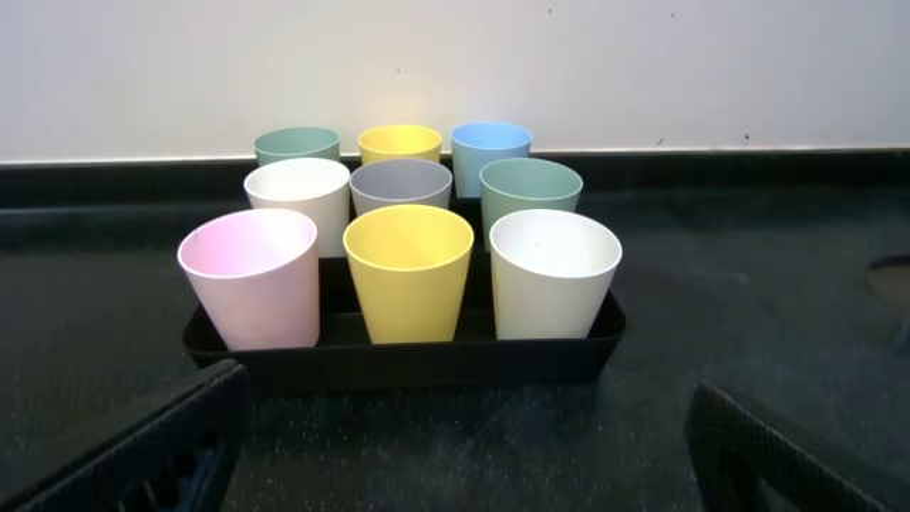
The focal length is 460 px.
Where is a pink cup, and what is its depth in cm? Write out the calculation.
Location: (248, 256)
Edges: (247, 211), (250, 349)
Apparent size = √((250 - 247)² + (349 - 211)²) = 138 px
Actual size ≈ 8.8 cm
Depth = focal length · actual size / apparent size = 460 · 8.8 / 138 = 29.3 cm
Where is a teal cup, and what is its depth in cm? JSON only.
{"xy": [526, 184], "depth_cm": 36.1}
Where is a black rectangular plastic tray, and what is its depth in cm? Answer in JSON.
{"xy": [349, 363], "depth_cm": 26.3}
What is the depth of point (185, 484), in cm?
8.3
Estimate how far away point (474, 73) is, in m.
0.435
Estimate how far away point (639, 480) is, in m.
0.232
